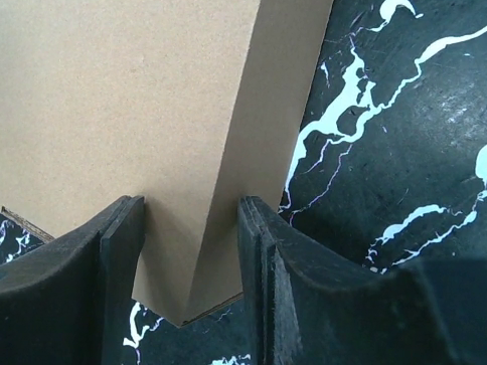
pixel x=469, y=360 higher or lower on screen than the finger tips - lower
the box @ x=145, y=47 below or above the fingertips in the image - above
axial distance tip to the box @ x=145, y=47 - 4.6 cm
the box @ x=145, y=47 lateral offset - 1.6 cm left
